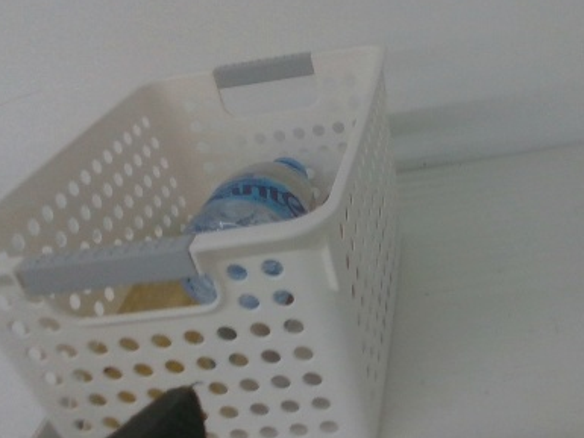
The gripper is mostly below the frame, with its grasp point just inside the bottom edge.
After going 30 centimeters forward, am I still short of the dustbin located at [313, 346]? (Y/N)
N
How far across, left or right, is the dustbin located at [313, 346] from the jaws? Answer in a sentence.
The horizontal offset in the image from the tool tip to the dustbin located at [313, 346] is 3.7 centimeters to the left.
